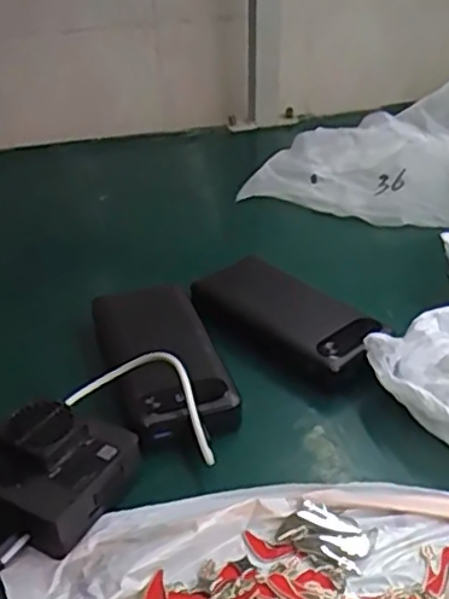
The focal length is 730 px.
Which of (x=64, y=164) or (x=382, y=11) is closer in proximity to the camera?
(x=64, y=164)

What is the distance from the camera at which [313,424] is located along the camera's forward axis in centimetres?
47.7

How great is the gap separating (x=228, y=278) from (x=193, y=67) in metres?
0.54

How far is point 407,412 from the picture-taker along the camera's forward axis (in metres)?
0.48

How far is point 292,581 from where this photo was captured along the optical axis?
0.38 metres

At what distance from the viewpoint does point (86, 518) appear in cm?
40.5

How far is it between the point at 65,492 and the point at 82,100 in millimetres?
749

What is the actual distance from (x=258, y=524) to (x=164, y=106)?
79.5cm

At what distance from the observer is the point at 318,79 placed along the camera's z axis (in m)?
1.05

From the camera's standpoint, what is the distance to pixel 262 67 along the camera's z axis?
879mm

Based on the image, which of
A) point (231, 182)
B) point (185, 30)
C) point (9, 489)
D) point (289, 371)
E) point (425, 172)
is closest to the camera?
point (9, 489)

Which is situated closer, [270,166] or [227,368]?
[227,368]

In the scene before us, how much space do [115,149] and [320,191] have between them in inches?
11.21

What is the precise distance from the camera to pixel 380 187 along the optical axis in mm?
717

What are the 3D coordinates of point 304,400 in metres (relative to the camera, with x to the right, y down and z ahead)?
(0.055, 0.069, 0.495)

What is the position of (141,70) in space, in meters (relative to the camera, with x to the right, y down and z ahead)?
(-0.111, -0.309, 1.026)

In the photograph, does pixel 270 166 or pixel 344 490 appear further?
pixel 270 166

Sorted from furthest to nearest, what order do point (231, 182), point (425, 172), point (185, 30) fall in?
point (185, 30), point (231, 182), point (425, 172)

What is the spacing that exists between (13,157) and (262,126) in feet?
0.98

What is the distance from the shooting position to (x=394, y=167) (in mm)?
727

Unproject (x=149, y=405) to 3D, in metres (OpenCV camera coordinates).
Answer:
(-0.048, 0.068, 0.469)

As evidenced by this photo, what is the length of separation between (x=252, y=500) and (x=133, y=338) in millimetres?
167

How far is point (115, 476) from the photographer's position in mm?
420
